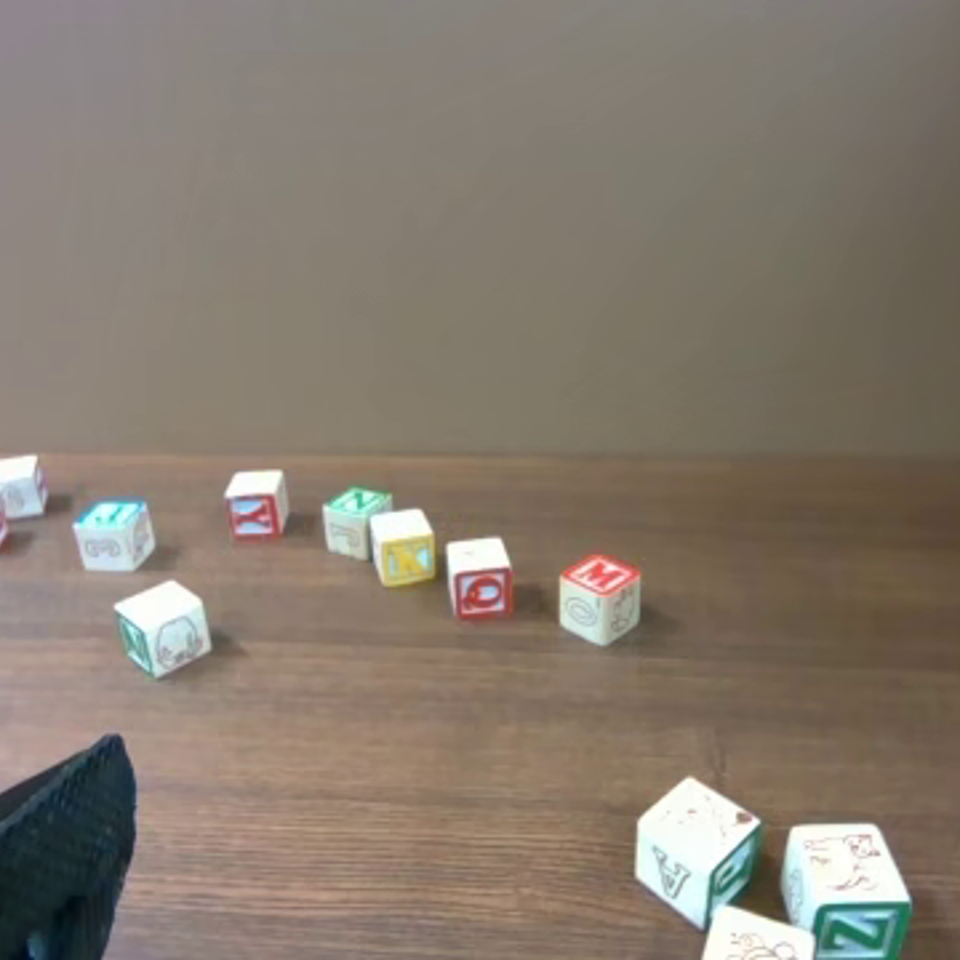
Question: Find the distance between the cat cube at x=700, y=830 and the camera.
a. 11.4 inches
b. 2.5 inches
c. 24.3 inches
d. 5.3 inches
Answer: a. 11.4 inches

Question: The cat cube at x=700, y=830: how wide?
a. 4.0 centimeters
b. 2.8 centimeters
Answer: a. 4.0 centimeters

